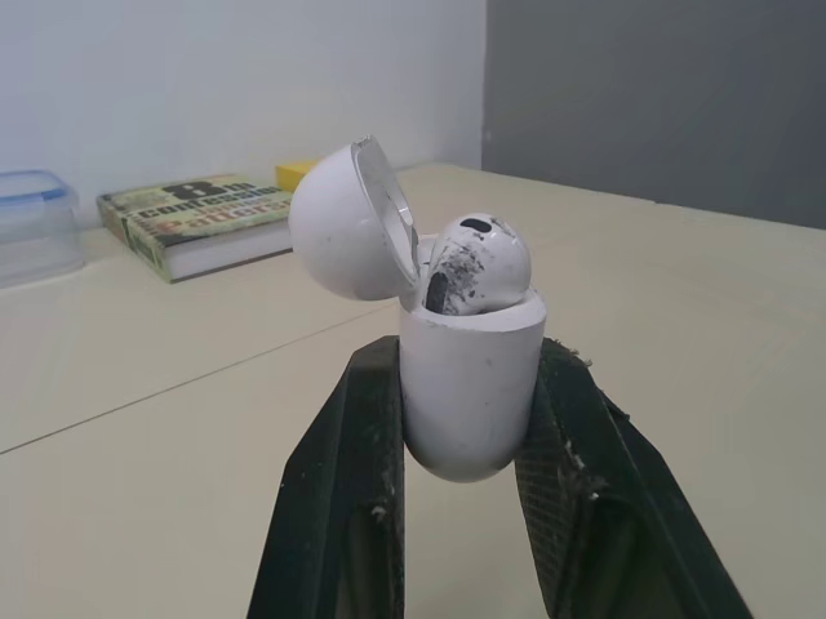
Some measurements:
1. How much is the width of the seated earbud at <479, 265> (cm)? Digits only.
1.4
2. Do you know how wide the lid at <349, 222> is (cm)? Digits only.
1.7
3. How far is the lid at <349, 222> from me, looking through this camera (cm)? Digits only.
6.4
4. What is the depth value of the earbud case at <470, 388> (cm)? Digits only.
6.8
